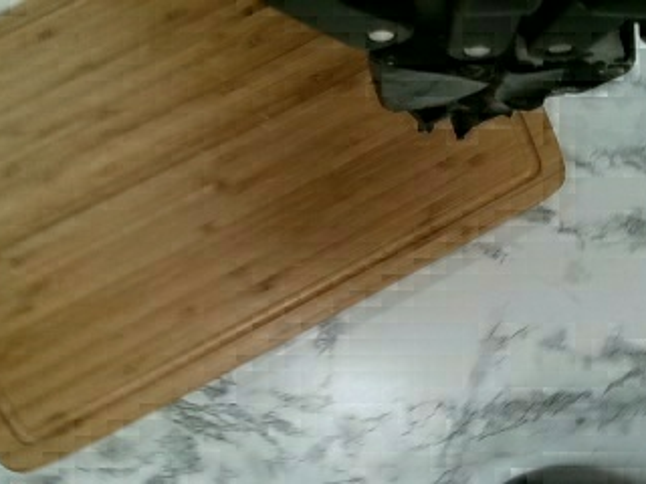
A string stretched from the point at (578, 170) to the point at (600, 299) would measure 8.9 cm.
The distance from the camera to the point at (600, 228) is 41.7 cm.
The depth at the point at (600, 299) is 41.0 cm.
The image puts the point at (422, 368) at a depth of 40.4 cm.
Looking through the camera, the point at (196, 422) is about 40.0 cm away.
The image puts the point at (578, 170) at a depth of 42.4 cm.
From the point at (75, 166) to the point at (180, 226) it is 8.2 cm.
